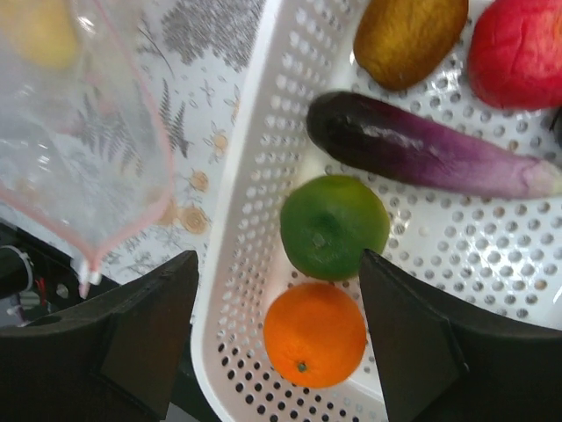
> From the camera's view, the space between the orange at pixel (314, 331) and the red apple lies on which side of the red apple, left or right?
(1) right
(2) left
2
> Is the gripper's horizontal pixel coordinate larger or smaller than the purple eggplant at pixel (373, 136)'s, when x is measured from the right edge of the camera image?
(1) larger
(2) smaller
1
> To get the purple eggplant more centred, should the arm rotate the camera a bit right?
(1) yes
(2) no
1
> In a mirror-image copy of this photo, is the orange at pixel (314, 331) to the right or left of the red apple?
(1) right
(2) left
1
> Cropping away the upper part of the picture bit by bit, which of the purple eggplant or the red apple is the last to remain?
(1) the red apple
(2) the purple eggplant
2
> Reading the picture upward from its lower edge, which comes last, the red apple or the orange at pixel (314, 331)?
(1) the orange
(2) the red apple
2
